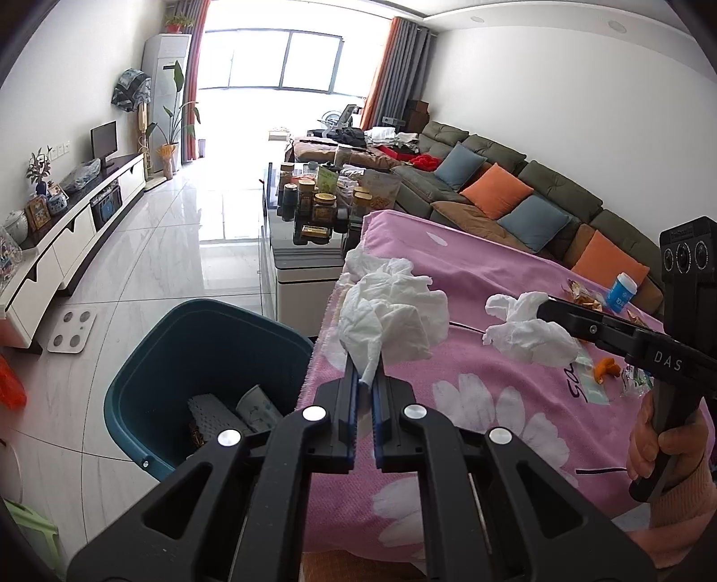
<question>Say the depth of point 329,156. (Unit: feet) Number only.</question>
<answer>6.6</answer>
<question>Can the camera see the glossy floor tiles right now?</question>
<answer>Yes</answer>
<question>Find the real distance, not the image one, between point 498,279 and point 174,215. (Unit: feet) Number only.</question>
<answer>7.1</answer>
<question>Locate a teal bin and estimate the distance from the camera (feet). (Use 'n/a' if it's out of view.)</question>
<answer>170,358, 0.8 feet</answer>
